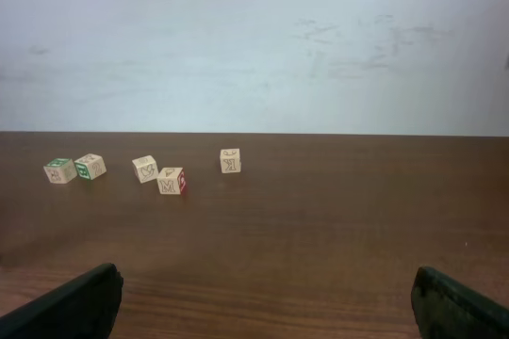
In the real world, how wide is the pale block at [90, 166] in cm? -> Roughly 4 cm.
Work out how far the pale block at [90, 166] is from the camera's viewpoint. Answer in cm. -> Maybe 49 cm.
